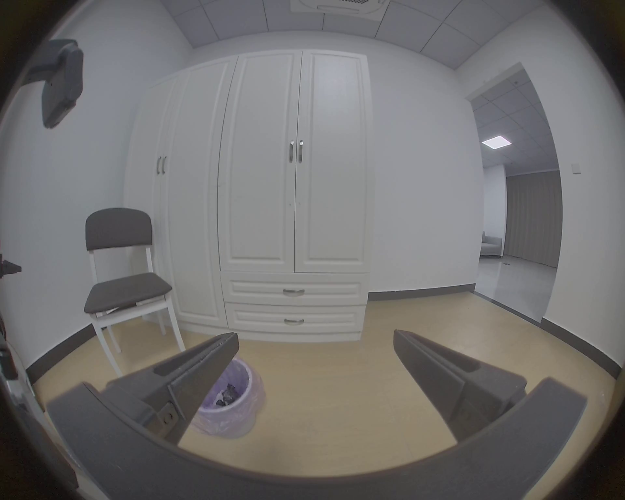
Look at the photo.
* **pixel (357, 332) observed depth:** 0.929 m
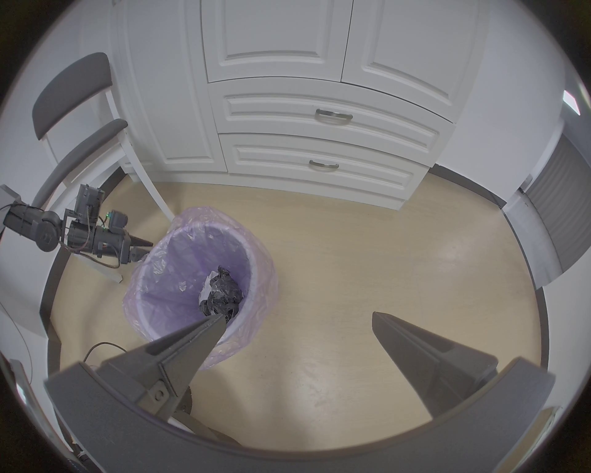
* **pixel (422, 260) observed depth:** 0.540 m
